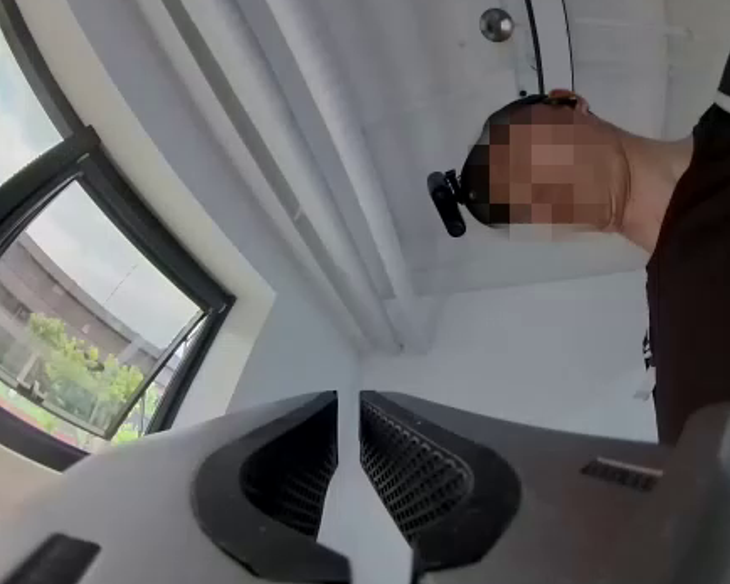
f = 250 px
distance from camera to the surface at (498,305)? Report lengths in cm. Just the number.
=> 178.4
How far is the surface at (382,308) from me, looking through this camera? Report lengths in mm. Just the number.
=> 1450
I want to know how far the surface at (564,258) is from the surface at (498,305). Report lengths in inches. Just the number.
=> 27.9
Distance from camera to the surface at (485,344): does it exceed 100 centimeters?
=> Yes.
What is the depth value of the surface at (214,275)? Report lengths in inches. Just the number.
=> 40.2
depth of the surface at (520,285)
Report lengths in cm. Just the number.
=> 180.7
